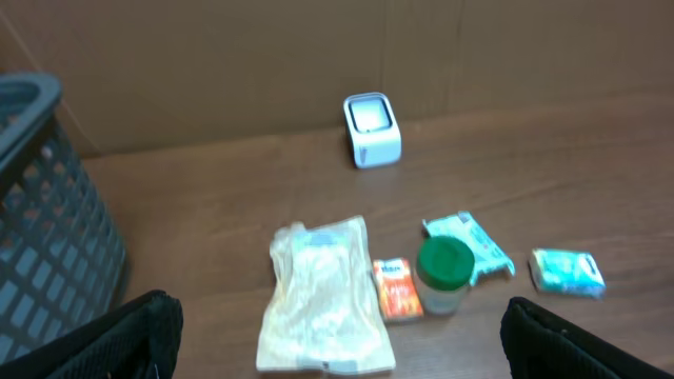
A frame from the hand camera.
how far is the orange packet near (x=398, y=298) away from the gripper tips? Measured from the fingertips, the orange packet near (x=398, y=298) is 35.7 cm away.
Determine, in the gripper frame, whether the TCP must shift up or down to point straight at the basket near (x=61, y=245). In gripper coordinates, the vertical direction toward the basket near (x=61, y=245) is down.
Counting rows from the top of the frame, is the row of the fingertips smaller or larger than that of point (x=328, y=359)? The row number is smaller for the fingertips.
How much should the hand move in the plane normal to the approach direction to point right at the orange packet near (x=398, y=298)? The sideways and vertical offset from the gripper's axis to the orange packet near (x=398, y=298) is 7.6 cm right and 23.8 cm down.
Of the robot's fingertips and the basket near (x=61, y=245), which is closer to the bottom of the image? The robot's fingertips are closer to the bottom edge than the basket near (x=61, y=245).
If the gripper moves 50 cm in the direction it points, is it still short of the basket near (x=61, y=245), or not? No.
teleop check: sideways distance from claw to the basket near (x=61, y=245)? The left-right offset of the basket near (x=61, y=245) with respect to the end effector is 28.7 cm left.
